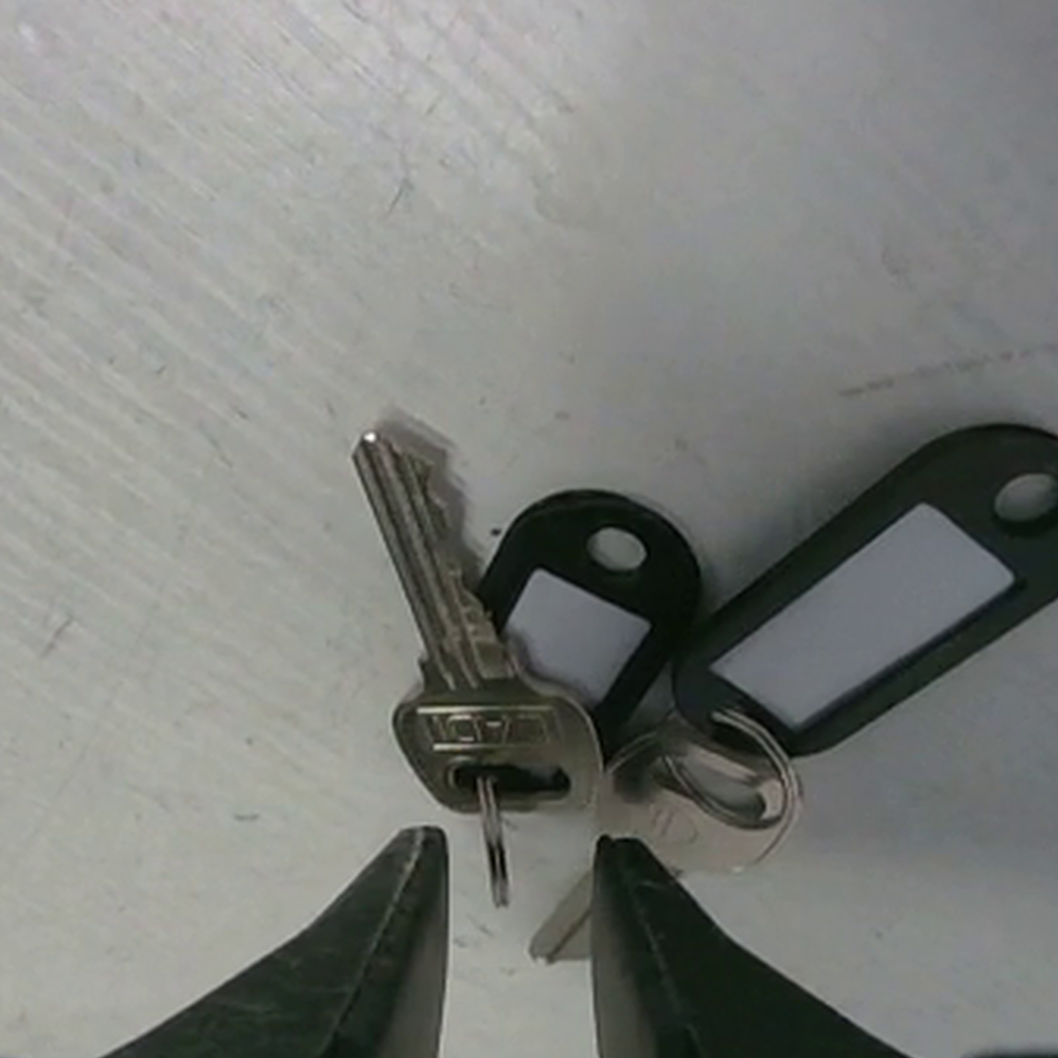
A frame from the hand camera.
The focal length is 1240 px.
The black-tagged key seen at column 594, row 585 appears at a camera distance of 5 inches.
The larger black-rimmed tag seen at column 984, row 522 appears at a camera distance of 5 inches.
